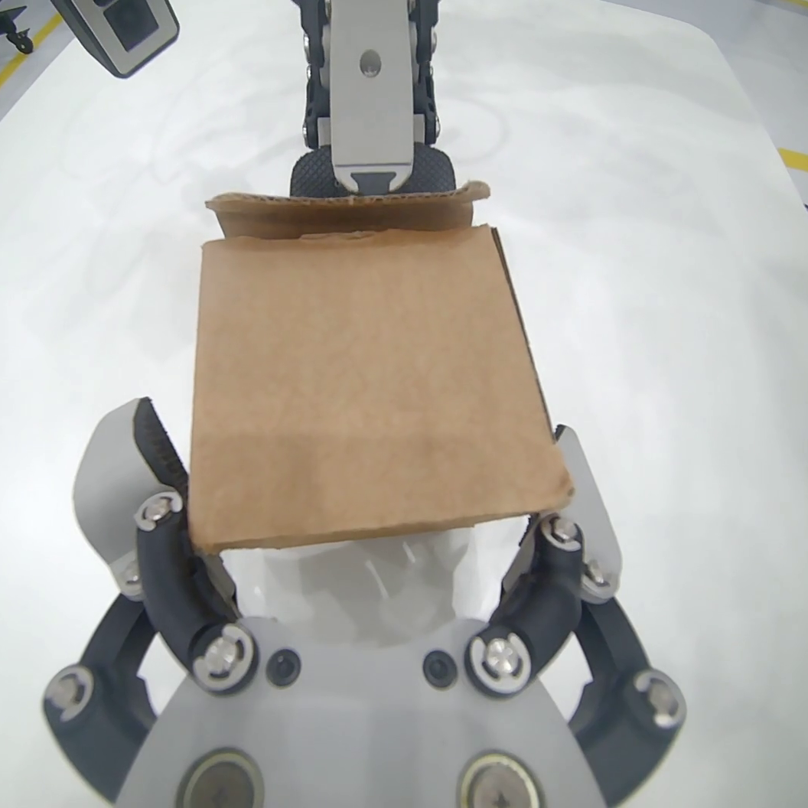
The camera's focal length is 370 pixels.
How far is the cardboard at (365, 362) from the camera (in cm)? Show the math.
Real size ≈ 8.2 cm
Opposite edges: (195, 374), (529, 352)
Apparent size = √((529 − 195)² + (374 − 352)²) = 335 px
Distance from the camera = focal length × real size / apparent size = 370 × 8.2 / 335 = 9.1 cm
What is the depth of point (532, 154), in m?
0.229
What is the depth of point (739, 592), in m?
0.140
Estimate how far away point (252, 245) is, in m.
0.099
